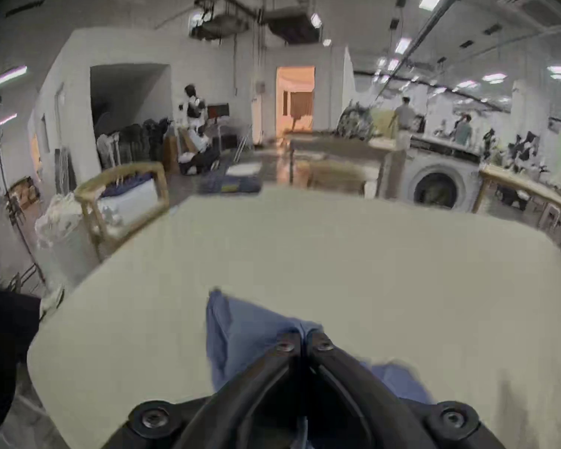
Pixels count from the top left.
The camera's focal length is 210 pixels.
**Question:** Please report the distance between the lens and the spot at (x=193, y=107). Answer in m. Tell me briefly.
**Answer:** 2.96 m.

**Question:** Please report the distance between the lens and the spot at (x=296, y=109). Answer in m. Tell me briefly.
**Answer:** 5.69 m.

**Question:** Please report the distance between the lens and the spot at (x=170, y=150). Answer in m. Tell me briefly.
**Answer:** 3.98 m.

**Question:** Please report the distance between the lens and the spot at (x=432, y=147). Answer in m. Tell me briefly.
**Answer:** 1.08 m.

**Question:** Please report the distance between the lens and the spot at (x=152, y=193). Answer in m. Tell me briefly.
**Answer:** 1.17 m.

